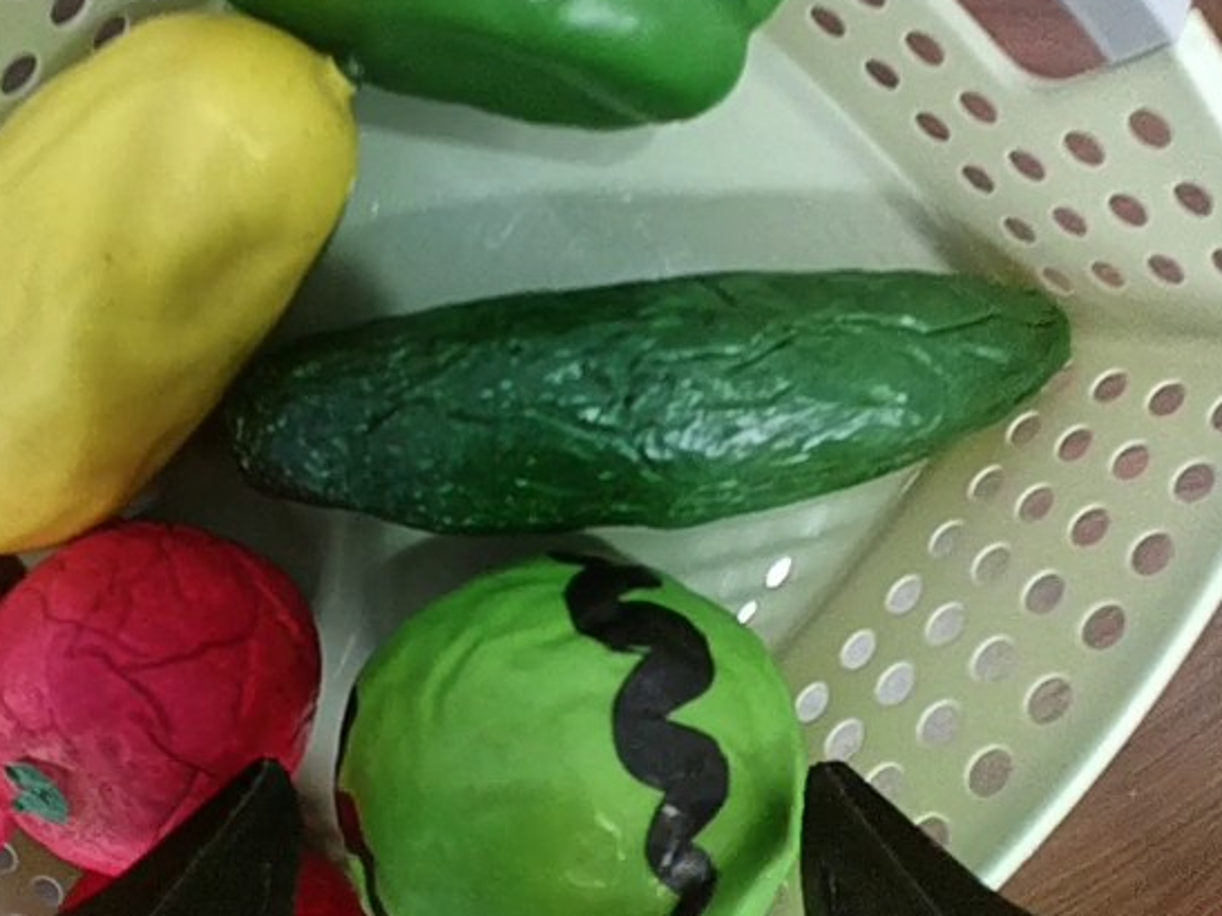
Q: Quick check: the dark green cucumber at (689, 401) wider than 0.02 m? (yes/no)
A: Yes
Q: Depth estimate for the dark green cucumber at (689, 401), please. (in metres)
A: Depth: 0.111 m.
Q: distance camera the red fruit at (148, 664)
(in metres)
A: It's about 0.097 m away.
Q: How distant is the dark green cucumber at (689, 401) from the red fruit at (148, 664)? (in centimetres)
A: It's about 9.0 cm.
